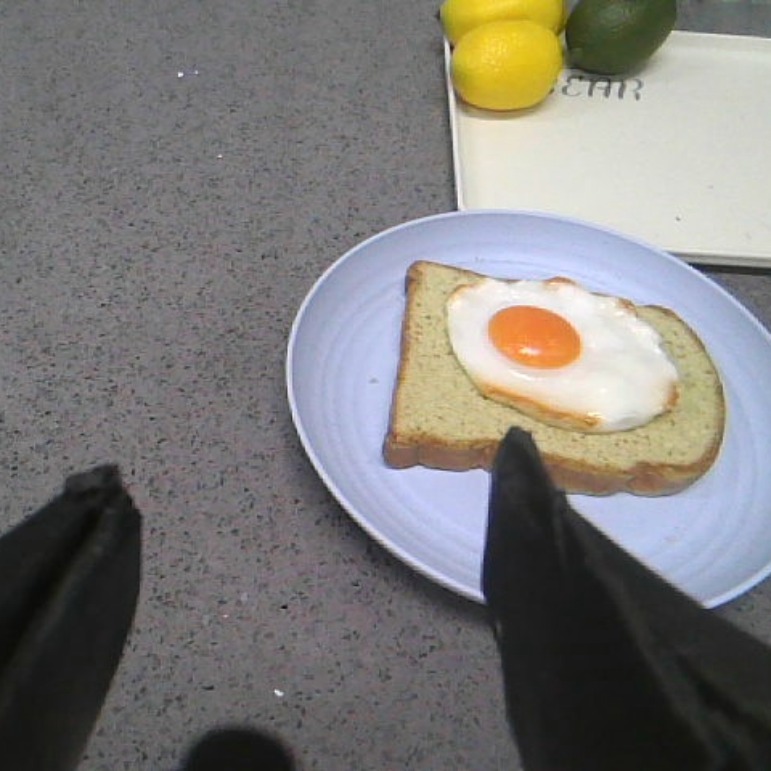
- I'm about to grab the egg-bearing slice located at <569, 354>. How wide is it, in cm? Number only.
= 9.2
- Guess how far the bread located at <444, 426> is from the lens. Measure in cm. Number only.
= 32.6
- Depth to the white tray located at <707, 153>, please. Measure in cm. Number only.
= 51.5
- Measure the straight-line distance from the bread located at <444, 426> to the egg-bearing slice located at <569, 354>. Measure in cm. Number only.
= 6.5
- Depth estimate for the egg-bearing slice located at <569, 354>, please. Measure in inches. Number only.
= 13.4
